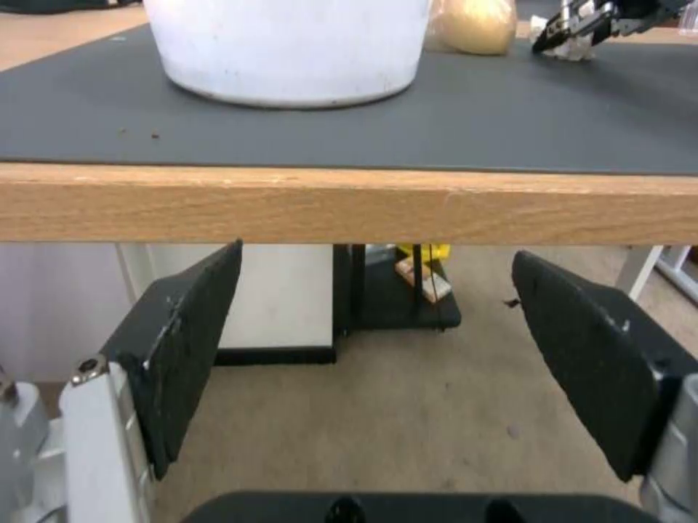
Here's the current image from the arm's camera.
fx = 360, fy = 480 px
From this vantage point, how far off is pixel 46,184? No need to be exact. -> Pixel 46,184 has a depth from the camera of 15 cm.
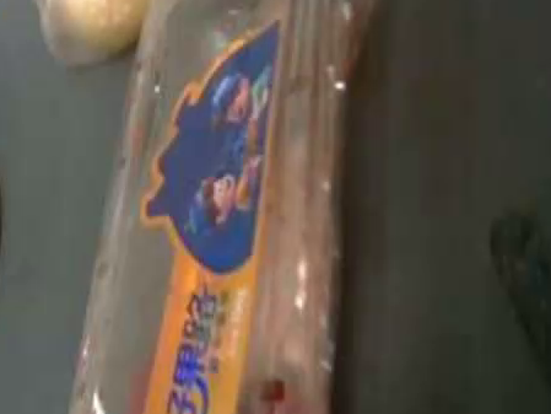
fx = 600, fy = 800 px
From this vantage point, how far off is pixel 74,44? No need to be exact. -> Pixel 74,44 has a depth from the camera of 32 cm.
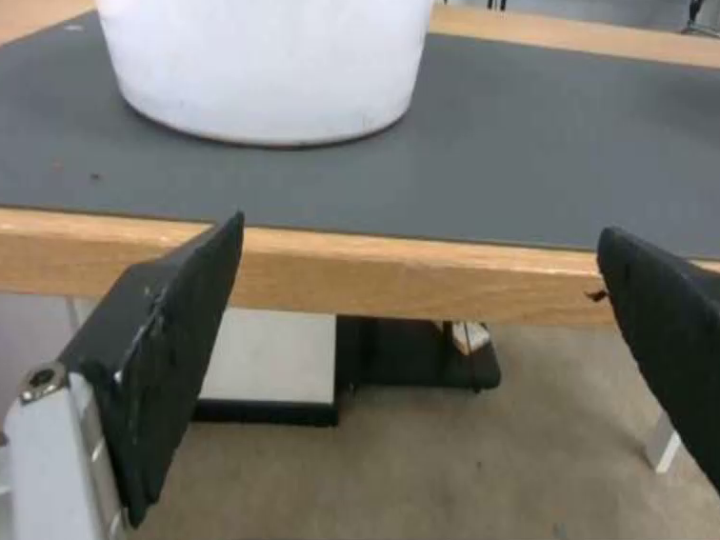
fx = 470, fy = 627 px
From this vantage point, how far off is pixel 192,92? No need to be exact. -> Pixel 192,92 has a depth from the camera of 23 cm.
